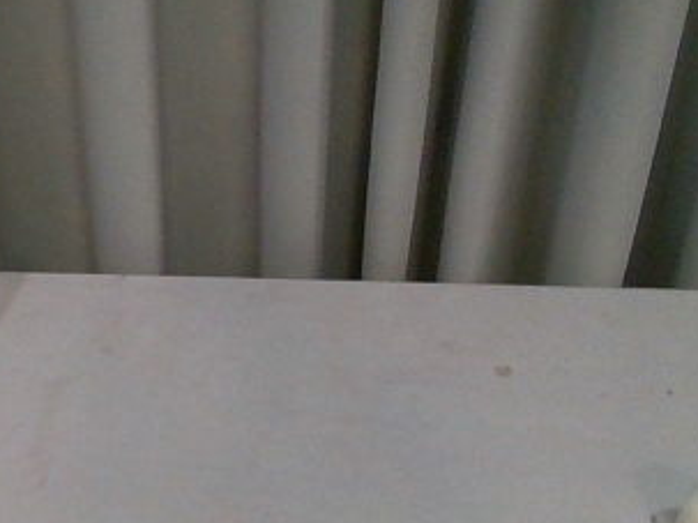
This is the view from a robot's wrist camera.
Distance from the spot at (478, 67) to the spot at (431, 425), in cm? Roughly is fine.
21 cm
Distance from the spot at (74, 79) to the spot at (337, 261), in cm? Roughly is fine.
20 cm
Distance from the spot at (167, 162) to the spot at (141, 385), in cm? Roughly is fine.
18 cm
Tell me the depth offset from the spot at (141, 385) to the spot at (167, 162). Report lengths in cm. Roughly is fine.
14 cm
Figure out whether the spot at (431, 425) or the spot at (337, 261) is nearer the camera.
the spot at (431, 425)
